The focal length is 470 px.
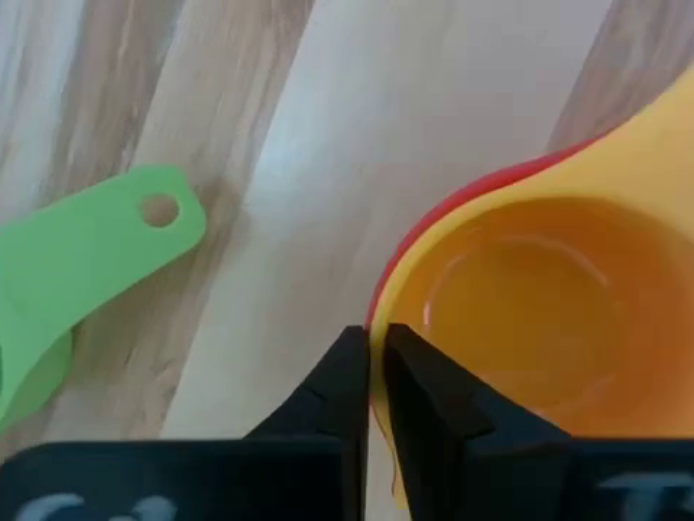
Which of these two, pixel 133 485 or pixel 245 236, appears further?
pixel 245 236

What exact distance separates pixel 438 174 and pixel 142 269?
9.9 cm

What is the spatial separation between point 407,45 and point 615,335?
107 millimetres

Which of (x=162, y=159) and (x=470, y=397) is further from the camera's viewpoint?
(x=162, y=159)

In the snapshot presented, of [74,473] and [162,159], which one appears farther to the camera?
[162,159]

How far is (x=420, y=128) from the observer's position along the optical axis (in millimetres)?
156

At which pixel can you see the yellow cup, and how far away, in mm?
[573,313], 128 mm

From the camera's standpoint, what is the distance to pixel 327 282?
16.5cm

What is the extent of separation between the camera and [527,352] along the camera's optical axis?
13.2cm

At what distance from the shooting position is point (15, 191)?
0.573 ft

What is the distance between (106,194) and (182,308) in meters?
0.05

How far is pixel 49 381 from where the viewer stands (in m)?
0.16

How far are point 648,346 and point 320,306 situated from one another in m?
0.10

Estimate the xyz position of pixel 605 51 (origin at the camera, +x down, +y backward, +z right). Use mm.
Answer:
(-65, -148, 80)

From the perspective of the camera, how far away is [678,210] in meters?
0.10

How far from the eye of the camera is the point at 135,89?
0.541ft

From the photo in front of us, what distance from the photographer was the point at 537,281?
12.9 centimetres

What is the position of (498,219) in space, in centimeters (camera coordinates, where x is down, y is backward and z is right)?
(-1.0, -12.0, 3.8)
